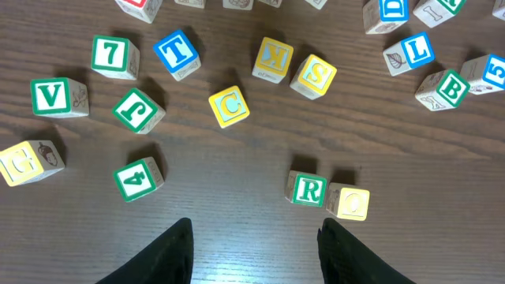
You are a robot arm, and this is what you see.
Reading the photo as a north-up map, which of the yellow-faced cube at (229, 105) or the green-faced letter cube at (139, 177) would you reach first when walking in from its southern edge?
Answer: The green-faced letter cube
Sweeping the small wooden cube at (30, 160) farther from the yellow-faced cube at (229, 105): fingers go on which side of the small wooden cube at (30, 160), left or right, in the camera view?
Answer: Right
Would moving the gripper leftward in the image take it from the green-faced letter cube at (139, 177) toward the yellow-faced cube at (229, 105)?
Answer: No
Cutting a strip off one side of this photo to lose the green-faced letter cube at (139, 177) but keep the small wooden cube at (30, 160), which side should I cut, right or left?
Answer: Right
